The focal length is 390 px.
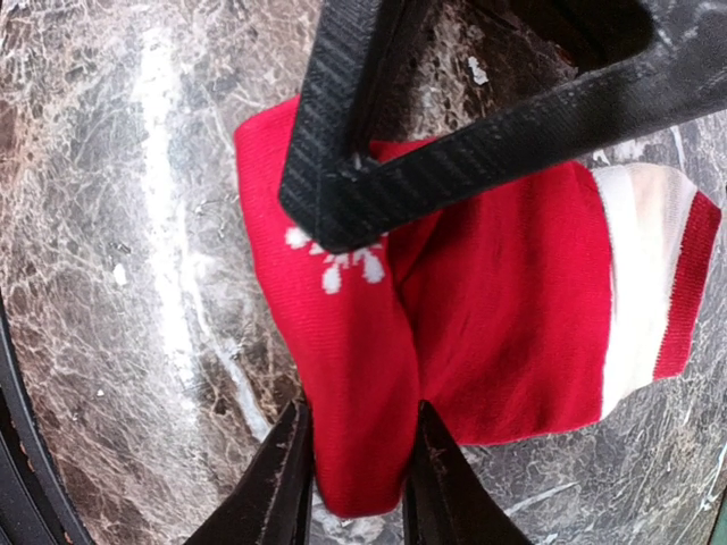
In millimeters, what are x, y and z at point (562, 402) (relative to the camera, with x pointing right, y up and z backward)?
(59, -36, -94)

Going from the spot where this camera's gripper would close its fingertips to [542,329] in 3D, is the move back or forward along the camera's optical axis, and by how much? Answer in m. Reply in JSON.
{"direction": "forward", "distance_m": 0.017}

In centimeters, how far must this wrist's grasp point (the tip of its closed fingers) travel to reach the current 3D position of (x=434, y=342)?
2.4

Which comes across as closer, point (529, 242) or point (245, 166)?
point (245, 166)

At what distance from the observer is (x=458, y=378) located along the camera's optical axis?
0.10 m

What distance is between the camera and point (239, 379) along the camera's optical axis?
9.3 centimetres

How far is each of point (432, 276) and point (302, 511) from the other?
0.06 meters

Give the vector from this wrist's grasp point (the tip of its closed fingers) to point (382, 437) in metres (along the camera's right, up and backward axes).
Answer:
(0.005, -0.004, 0.006)

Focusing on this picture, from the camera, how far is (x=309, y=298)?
0.07 m

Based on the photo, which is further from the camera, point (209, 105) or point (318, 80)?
point (209, 105)

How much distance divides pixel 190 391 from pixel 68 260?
0.05 meters

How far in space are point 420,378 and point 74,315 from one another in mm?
90

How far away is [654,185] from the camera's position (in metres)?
0.09

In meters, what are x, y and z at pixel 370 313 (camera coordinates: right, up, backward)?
(0.003, -0.007, -0.072)

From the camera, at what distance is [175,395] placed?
9.1cm

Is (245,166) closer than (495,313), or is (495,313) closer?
(245,166)

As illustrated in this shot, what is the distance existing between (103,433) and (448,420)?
0.314 feet

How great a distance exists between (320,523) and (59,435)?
0.09 meters

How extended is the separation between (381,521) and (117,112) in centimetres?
13.9

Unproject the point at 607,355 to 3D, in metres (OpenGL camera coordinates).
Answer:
(0.075, -0.024, -0.096)

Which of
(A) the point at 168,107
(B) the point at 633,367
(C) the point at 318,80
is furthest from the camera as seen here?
(B) the point at 633,367

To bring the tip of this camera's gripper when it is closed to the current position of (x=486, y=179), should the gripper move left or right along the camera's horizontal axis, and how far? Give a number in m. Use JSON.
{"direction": "right", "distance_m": 0.018}

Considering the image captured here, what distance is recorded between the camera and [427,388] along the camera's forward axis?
0.09 meters

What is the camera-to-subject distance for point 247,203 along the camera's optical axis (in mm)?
73

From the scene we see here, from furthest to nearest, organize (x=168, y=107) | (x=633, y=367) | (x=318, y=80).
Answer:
(x=633, y=367), (x=168, y=107), (x=318, y=80)

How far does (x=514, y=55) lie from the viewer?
3.57 inches

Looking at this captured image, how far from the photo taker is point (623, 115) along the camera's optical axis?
0.122 feet
